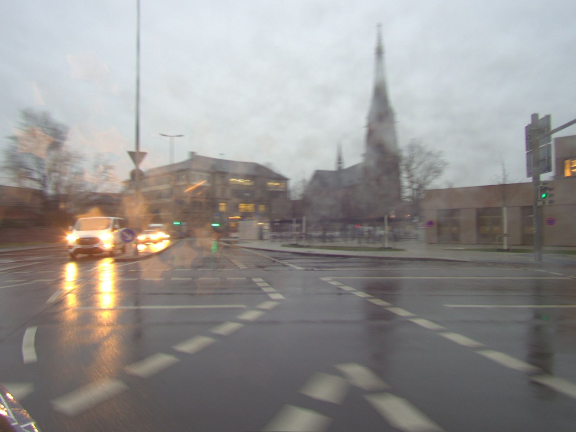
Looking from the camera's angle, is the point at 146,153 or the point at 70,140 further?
the point at 70,140

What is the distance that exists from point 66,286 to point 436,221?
28.6 meters

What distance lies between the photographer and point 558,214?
25.4 meters

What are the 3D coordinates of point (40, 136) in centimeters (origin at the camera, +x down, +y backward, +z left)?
(-1322, -6058, 4224)

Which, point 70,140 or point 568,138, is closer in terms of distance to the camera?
point 568,138

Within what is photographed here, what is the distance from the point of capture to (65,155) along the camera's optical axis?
7407cm

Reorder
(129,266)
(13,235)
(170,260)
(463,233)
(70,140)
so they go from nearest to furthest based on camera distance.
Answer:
(129,266), (170,260), (463,233), (13,235), (70,140)

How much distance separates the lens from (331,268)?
11415 mm

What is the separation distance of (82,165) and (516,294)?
67626 mm

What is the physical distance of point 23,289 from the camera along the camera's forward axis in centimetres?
778

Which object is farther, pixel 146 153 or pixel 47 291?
pixel 146 153

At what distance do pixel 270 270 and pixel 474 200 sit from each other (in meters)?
23.8

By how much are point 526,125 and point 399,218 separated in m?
20.8

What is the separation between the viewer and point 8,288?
798cm

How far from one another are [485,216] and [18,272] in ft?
97.6

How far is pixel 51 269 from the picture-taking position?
11.4 metres

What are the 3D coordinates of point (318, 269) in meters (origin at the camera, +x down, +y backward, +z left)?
(1.66, -11.37, -0.97)

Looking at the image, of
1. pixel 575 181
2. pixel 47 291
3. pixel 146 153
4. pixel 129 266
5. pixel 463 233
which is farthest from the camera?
pixel 463 233

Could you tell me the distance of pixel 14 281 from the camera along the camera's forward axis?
29.8 feet

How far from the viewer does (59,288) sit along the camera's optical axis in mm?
7943

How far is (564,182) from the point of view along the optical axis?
25.2 metres

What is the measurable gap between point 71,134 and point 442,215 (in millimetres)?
76591

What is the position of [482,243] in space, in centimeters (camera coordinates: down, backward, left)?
(215, -2864, -1542)
